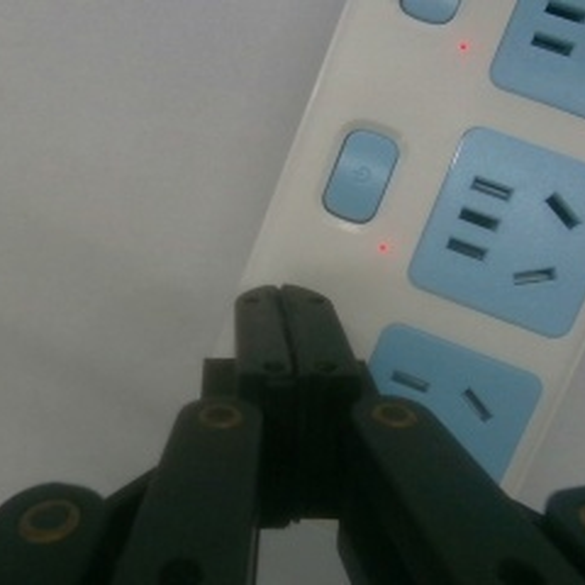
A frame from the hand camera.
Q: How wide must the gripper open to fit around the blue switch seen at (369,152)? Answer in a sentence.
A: The blue switch seen at (369,152) measures 0.4 inches across.
